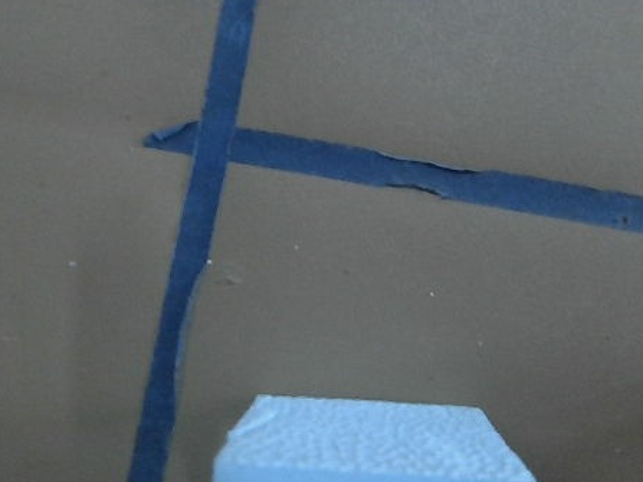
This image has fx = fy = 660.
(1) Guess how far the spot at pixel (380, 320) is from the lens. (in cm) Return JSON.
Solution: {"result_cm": 18.1}
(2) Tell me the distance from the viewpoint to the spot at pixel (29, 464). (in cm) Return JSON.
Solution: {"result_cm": 18.8}
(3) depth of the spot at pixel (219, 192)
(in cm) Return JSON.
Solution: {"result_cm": 18.4}
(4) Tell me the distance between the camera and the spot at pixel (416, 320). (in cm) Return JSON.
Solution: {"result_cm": 18.0}
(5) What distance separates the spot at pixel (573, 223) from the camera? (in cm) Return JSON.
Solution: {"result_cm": 17.8}
